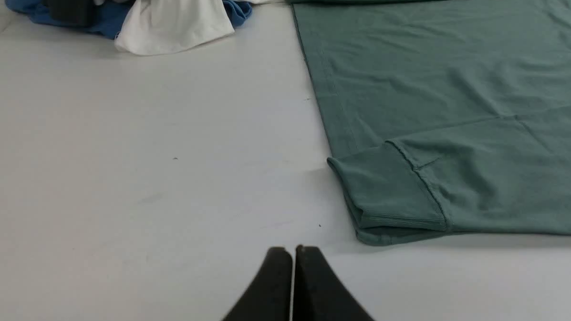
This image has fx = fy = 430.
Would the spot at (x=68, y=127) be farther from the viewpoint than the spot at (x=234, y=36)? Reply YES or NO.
NO
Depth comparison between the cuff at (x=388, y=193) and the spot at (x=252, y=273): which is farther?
The cuff at (x=388, y=193)
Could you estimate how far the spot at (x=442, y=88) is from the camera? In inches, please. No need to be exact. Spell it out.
Sixteen inches
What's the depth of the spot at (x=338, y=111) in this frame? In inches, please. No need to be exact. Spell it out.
Sixteen inches
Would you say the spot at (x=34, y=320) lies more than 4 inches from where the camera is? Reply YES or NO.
YES
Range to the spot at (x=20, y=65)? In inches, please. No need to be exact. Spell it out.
Twenty inches
